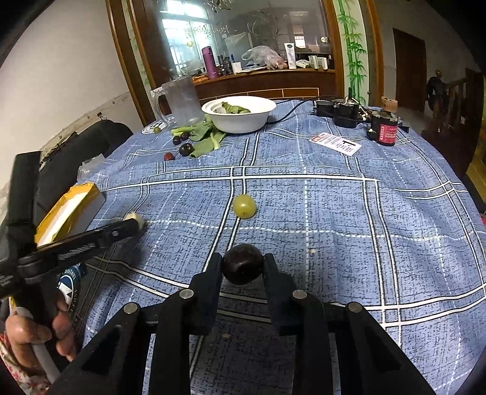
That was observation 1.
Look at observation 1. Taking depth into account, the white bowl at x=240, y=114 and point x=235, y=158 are 9.0 cm apart.
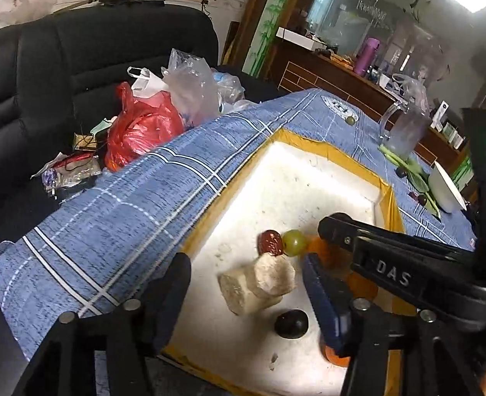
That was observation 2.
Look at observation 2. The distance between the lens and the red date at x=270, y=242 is 19.5 cm.
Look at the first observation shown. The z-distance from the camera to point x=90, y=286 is 16.0 cm.
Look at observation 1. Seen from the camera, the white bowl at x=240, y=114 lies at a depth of 29.6 cm.
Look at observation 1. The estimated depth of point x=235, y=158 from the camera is 28.0 cm.
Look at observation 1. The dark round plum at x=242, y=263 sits 10.8 cm from the camera.
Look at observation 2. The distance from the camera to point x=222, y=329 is 14.5 cm.
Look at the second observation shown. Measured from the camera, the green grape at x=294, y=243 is 20.1 cm away.
